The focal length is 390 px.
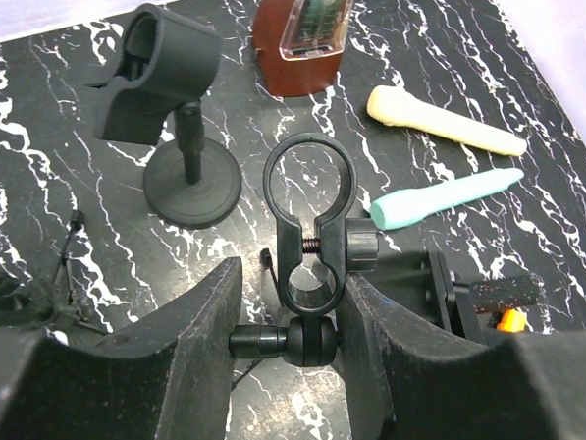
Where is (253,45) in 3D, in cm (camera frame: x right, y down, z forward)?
(-5.2, -22.9, 50.5)

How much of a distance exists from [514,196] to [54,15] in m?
0.63

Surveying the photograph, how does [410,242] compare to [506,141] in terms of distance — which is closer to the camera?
[410,242]

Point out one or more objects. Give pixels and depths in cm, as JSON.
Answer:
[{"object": "clip holder", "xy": [153, 77], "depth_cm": 20.7}]

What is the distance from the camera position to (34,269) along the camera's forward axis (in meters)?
0.39

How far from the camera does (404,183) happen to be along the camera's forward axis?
1.668ft

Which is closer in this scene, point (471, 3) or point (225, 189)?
point (225, 189)

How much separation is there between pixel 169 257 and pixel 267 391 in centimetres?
17.9

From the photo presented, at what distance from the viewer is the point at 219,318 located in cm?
8.7

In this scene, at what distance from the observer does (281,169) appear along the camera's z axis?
0.47 m

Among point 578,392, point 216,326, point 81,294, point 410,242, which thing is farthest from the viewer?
point 410,242

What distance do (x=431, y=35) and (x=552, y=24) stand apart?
201 millimetres

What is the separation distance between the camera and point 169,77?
0.21m

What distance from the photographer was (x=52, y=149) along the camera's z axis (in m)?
0.42

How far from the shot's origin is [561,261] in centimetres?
53.6

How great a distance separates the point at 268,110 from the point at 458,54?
1.048 feet

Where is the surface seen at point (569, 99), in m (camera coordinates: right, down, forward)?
(0.440, -0.191, 0.605)

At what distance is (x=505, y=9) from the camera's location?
0.63m
